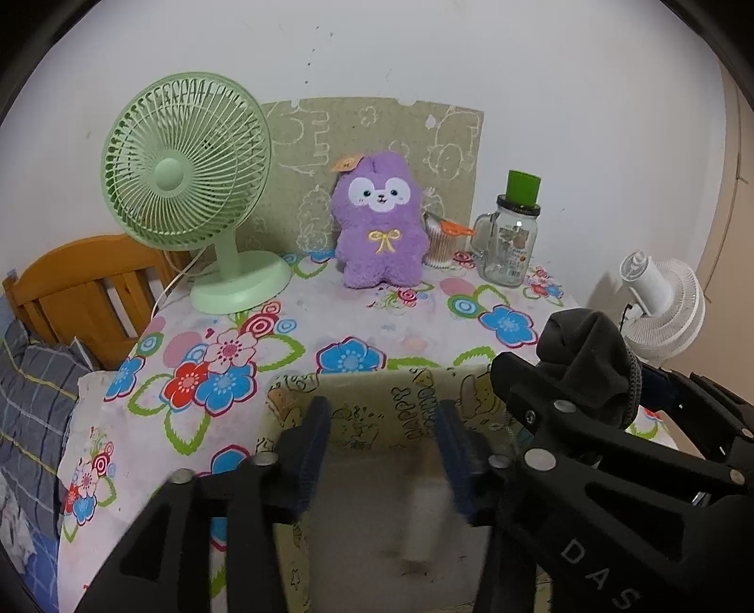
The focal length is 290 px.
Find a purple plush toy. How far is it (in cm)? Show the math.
Pixel: (383, 243)
Edge pixels: (340, 225), (420, 216)
Size in pixels = sqrt((420 - 340)**2 + (225 - 216)**2) = 81 px
Actual size ~ 11.8 cm
Depth = focal length * actual size / size in pixels = 290 * 11.8 / 81 = 42.2 cm
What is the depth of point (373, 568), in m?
0.146
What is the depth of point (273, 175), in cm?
42.3
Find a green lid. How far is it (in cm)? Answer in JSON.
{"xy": [522, 190], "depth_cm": 35.2}
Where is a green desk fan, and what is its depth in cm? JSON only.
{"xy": [187, 150], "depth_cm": 19.6}
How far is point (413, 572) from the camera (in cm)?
14.3
